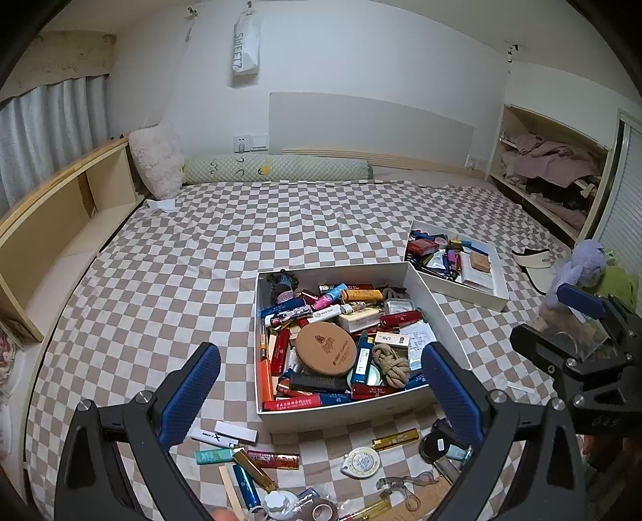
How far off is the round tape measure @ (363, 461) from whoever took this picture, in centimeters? 28.0 centimeters
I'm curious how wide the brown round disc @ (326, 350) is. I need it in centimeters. 9.7 centimeters
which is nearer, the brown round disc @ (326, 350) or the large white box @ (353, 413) the large white box
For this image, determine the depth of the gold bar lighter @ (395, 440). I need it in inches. 12.2 inches
